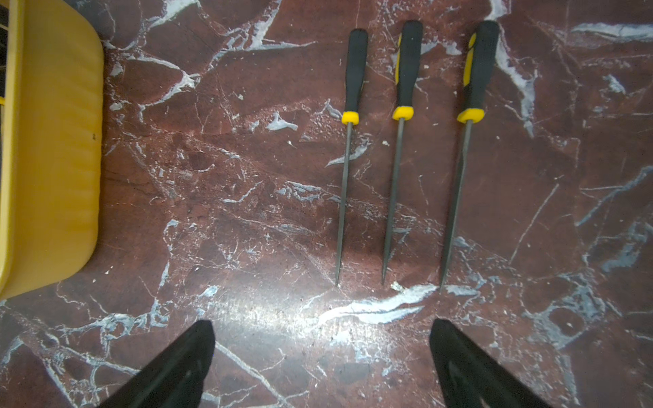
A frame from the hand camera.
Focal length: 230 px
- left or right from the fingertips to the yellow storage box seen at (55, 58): left
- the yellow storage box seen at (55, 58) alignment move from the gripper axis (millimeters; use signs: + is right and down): (-196, -100)
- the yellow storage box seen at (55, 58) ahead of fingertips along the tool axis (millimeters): 128
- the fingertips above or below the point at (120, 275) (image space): below
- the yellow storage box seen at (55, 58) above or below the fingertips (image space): above
